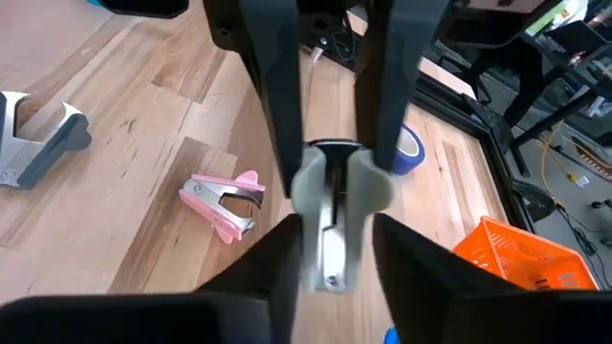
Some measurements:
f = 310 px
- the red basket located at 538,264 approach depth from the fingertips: 18.9 cm
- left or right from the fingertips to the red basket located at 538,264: right
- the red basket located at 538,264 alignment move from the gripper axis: right by 24.4 cm / down by 16.1 cm
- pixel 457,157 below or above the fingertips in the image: above
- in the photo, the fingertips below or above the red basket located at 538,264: above
